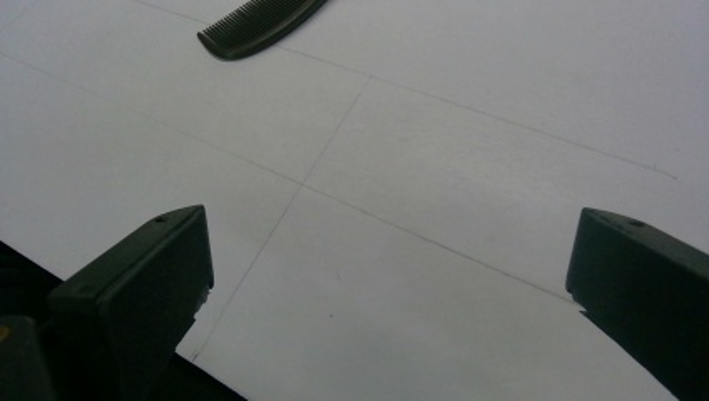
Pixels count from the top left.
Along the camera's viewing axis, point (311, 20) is 28 centimeters out.
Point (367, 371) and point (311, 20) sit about 25 centimeters from each other.
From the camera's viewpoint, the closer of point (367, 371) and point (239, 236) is point (367, 371).
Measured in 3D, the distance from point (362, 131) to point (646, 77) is 19 centimeters.
